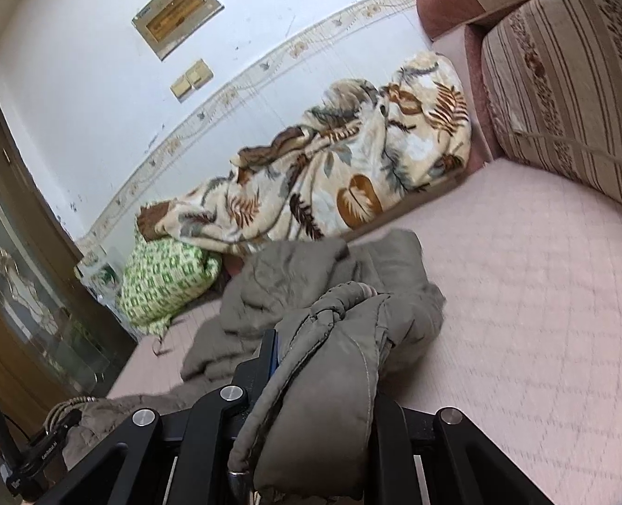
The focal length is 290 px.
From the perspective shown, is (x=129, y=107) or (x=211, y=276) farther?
(x=129, y=107)

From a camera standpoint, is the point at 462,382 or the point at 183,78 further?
the point at 183,78

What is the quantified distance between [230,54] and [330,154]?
0.578 meters

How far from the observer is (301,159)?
29.41 inches

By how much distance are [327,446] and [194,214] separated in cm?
85.8

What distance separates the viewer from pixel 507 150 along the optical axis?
1.824ft

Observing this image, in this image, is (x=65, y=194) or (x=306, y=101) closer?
(x=306, y=101)

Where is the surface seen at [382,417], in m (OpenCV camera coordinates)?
(0.020, 0.045, 0.068)

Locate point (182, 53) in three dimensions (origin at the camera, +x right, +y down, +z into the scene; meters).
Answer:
(-0.476, -0.771, 0.820)

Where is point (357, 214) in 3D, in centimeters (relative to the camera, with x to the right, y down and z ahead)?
(11.4, -9.2, 68.5)

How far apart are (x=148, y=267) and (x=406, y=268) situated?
0.816 meters

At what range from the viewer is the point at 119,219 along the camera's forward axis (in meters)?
1.170

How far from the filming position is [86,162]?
1041 mm

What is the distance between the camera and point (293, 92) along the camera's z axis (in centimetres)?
88.3

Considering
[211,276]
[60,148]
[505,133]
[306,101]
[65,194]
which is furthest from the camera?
[65,194]

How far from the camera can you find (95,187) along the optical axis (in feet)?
3.613

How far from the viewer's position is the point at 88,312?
1109 millimetres

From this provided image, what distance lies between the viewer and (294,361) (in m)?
0.085

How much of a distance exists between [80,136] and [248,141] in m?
0.906

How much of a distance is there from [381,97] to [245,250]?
0.590 m

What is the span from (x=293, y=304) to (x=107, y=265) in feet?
3.874

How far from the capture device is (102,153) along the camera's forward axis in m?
1.019

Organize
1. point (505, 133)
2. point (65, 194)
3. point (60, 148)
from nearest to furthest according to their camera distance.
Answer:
point (505, 133) → point (60, 148) → point (65, 194)
